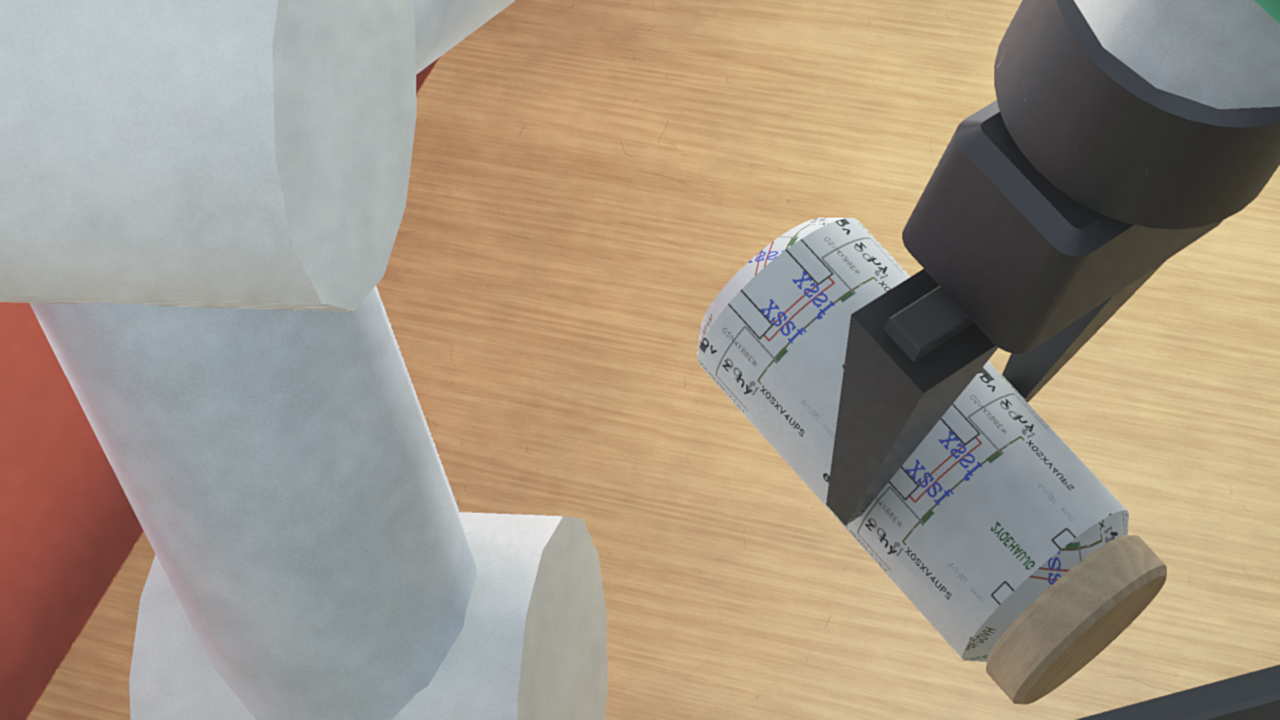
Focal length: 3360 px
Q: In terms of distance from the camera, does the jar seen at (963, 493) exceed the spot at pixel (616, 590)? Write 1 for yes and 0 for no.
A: 0
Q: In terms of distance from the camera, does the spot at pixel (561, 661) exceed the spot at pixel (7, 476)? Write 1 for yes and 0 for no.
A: 0
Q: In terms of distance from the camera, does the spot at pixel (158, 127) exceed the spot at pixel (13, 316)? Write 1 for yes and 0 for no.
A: 0
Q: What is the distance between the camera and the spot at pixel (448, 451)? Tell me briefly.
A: About 1.30 m from the camera.
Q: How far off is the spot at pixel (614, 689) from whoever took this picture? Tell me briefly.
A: Estimated at 1.21 m.
